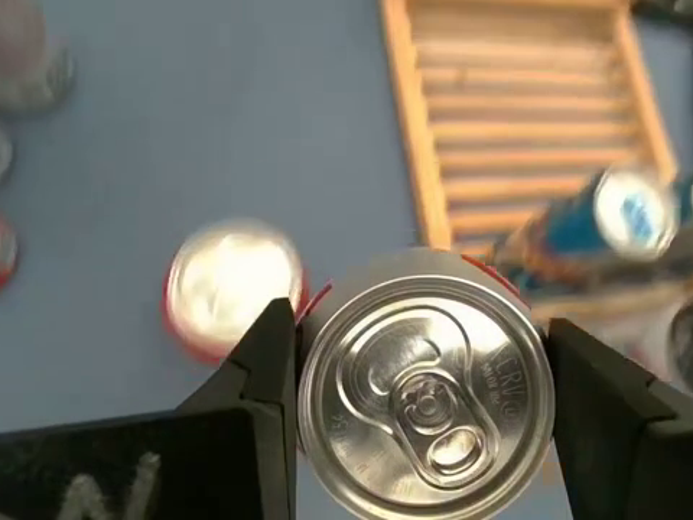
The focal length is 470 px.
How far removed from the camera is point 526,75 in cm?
41.2

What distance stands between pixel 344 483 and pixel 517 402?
0.103 ft

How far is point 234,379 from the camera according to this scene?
0.068m

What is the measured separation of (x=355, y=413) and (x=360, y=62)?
36.1cm

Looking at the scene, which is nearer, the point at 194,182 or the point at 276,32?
the point at 194,182

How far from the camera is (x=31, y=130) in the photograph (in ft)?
1.072

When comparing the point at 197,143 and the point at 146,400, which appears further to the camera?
the point at 197,143

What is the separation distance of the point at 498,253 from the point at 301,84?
0.655ft

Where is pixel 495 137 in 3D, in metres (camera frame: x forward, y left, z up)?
(0.389, -0.127, 0.103)

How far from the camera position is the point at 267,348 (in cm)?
7.8

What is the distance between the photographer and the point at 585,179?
0.392 metres

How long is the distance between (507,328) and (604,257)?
0.645 ft

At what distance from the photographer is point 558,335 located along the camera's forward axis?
0.314 ft

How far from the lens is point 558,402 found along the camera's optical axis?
0.093m

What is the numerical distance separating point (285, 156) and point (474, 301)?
0.295m

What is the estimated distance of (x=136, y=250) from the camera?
31.8 cm

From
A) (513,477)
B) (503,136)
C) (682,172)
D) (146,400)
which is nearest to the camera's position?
(513,477)

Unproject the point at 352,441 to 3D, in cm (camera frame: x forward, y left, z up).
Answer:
(7.7, -0.1, -2.9)

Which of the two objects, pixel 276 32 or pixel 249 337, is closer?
pixel 249 337

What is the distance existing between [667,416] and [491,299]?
32 mm

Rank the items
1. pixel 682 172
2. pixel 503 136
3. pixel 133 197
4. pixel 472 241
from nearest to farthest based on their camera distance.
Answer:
pixel 133 197, pixel 472 241, pixel 503 136, pixel 682 172

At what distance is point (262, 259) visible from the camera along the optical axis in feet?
0.681

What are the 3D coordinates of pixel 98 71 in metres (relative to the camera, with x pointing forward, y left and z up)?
(0.345, 0.170, 0.131)
